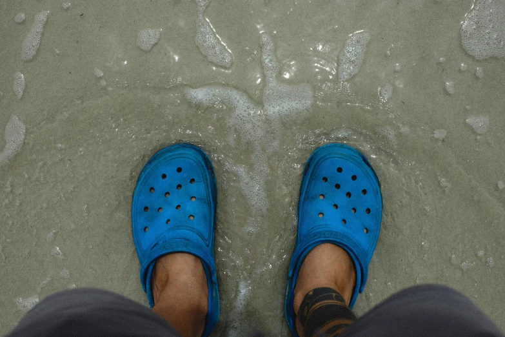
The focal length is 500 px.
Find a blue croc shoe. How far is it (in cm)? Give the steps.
Position in the image: (336, 212)
Edges: (297, 335), (350, 148)
Size in the image = sqrt((350 - 297)^2 + (335 - 148)^2) = 194 px
Physical size: about 26.0 cm
Depth = focal length * physical size / size in the image = 500 * 26.0 / 194 = 67.0 cm
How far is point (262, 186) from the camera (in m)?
0.66
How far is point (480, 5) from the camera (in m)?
0.66
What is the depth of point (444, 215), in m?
0.66
